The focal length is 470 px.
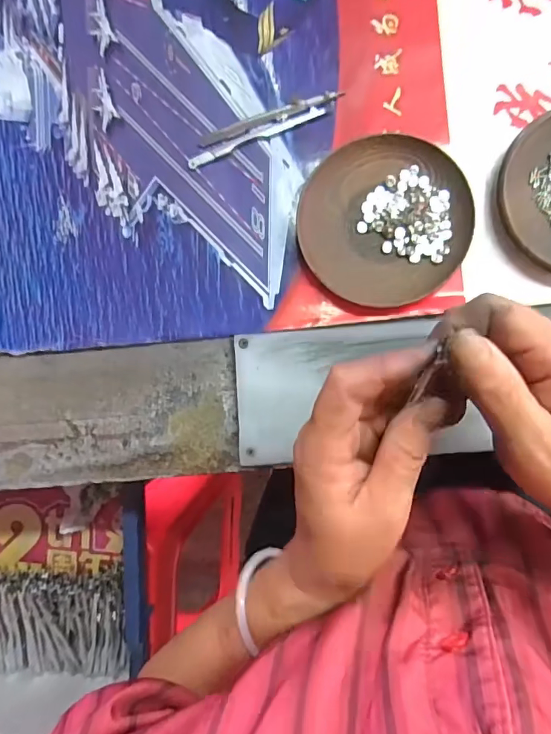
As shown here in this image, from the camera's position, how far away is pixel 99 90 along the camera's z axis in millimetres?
349

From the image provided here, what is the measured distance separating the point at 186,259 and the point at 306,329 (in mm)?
103

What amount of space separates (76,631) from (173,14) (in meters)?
0.590

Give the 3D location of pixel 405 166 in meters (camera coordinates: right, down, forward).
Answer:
(0.091, -0.141, 0.326)

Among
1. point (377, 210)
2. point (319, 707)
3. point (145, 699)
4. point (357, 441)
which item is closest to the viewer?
point (319, 707)

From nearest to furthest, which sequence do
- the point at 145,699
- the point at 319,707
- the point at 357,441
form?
the point at 319,707 < the point at 357,441 < the point at 145,699

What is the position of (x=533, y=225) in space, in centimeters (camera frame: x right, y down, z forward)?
(17.5, -9.6, 31.6)

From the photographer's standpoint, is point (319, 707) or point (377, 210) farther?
point (377, 210)

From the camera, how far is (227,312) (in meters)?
0.342

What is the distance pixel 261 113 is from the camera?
1.110ft

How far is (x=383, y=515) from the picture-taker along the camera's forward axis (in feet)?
0.689

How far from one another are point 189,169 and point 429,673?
335 millimetres

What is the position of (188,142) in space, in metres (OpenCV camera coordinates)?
(-0.064, -0.166, 0.343)

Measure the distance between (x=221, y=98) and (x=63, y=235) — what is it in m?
0.156

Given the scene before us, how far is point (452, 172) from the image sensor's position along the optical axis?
317 mm

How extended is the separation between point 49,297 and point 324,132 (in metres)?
0.239

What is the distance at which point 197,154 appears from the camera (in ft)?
1.123

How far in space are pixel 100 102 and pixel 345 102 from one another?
0.598 feet

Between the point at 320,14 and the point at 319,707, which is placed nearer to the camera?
the point at 319,707

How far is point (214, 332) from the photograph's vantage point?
34.3cm

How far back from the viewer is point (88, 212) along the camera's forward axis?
0.350 meters

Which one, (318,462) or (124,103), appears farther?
(124,103)

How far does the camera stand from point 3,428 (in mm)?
358
